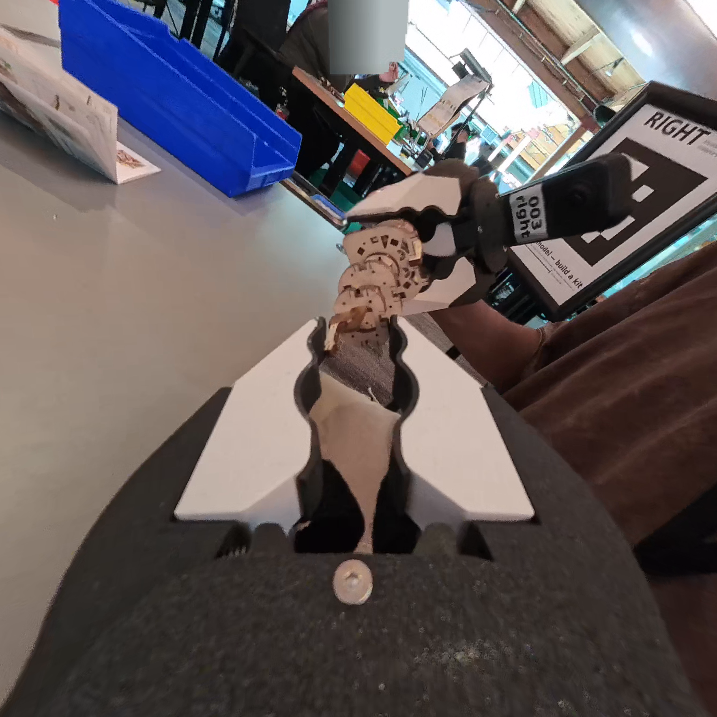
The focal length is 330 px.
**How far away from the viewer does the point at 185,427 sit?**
Around 81 mm.

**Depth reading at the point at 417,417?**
Around 85 mm.

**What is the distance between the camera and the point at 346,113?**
Around 1459 mm.

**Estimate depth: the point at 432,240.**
Around 255 mm.

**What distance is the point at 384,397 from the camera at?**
Around 1547 mm.

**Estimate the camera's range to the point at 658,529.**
Around 225 mm.

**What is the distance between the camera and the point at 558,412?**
Around 327 mm.

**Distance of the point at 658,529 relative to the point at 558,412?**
Around 120 mm.

